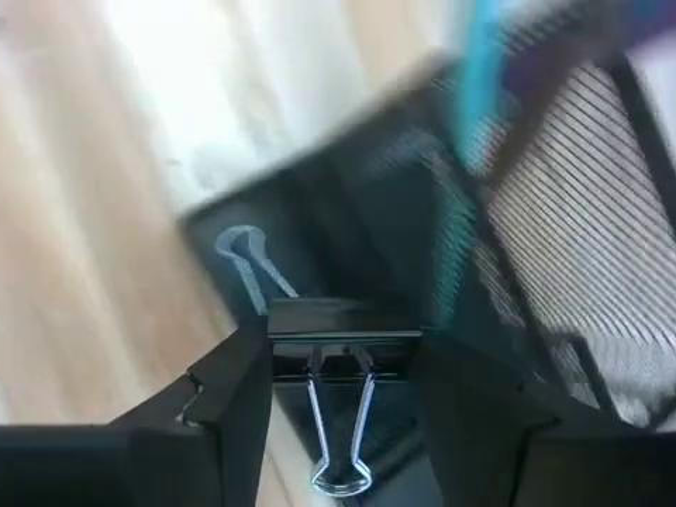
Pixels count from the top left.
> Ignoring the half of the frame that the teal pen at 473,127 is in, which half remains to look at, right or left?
left
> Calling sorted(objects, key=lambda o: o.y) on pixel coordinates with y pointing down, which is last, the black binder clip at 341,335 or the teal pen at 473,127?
the black binder clip
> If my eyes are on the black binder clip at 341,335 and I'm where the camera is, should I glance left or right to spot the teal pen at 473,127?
right
